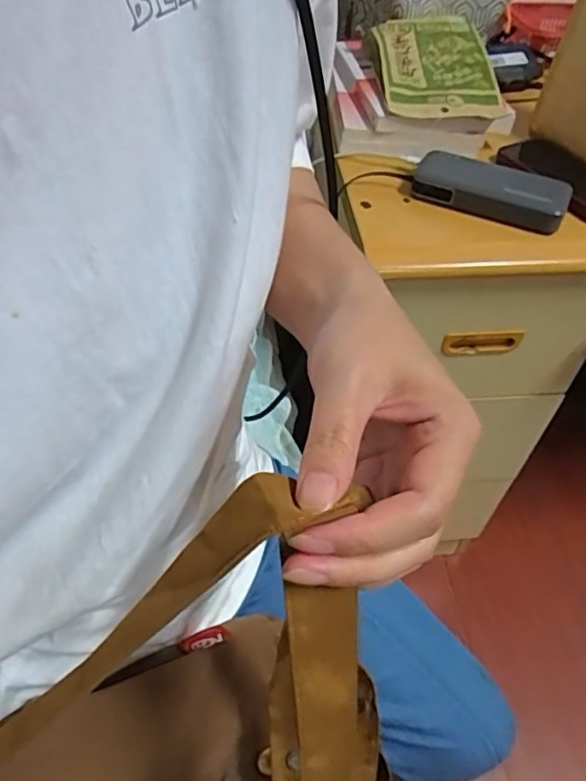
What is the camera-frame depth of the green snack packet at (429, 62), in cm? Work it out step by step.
Edges: (379, 68), (493, 68)
Real size parallel to the image plane: about 14.4 cm
Apparent size = 493 - 379 = 114 px
Focal length: about 590 px
Distance = focal length * real size / apparent size = 590 * 14.4 / 114 = 74.5 cm
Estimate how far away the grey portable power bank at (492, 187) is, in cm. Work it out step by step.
Edges: (414, 170), (567, 212)
Real size parallel to the image plane: about 17.3 cm
Apparent size = sqrt((567 - 414)^2 + (212 - 170)^2) = 159 px
Distance = focal length * real size / apparent size = 590 * 17.3 / 159 = 64.2 cm
